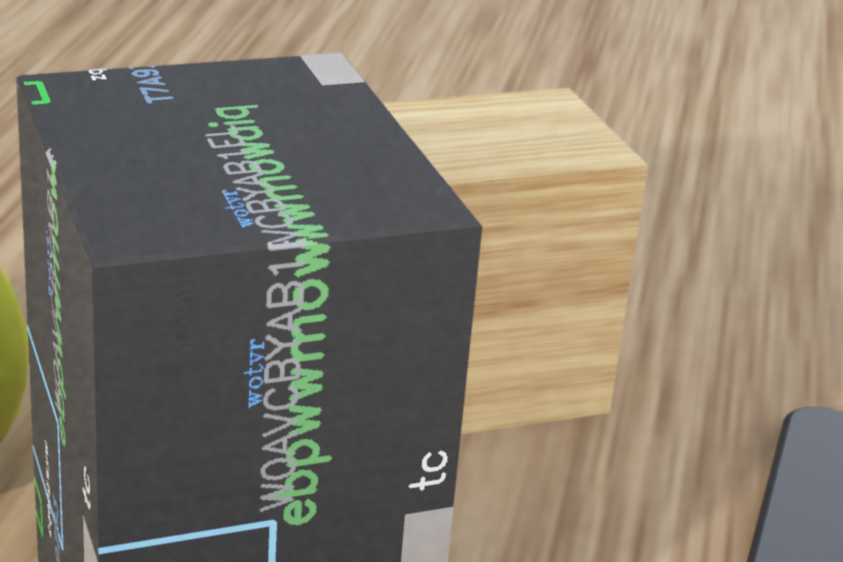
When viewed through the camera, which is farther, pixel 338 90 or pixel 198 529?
pixel 338 90

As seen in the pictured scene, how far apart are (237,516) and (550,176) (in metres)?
0.159

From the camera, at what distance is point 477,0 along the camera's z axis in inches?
29.80

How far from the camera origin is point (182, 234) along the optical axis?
0.280 m

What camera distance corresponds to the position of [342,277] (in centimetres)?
28.8

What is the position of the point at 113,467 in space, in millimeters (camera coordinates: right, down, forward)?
(-52, 32, 291)

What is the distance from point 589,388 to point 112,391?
213 mm

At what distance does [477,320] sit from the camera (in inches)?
17.62

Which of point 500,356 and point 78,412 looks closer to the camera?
point 78,412

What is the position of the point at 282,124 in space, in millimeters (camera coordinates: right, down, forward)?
(-26, -29, 321)

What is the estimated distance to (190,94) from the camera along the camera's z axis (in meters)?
0.329

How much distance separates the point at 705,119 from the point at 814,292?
0.132 m

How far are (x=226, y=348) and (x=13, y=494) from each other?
0.162 meters

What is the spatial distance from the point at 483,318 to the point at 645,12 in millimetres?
347

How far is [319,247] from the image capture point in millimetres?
283

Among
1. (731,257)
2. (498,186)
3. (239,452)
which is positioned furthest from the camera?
(731,257)

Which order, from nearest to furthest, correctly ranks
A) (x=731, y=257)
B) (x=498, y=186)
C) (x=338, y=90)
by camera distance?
(x=338, y=90) → (x=498, y=186) → (x=731, y=257)

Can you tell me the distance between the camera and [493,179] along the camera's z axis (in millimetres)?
428

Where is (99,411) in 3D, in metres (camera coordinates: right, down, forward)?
(-0.053, 0.022, 0.284)

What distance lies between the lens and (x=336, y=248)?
0.934 feet

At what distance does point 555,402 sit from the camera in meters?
0.470

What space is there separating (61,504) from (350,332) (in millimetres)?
82
